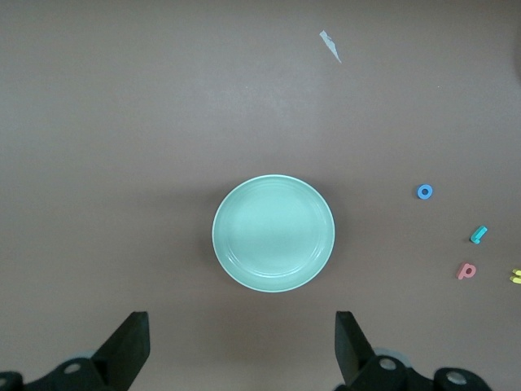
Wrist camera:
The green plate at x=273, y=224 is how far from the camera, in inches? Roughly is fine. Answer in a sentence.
The camera is separated from the green plate at x=273, y=224 by 21 inches.

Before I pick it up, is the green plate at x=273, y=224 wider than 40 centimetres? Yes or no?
No.

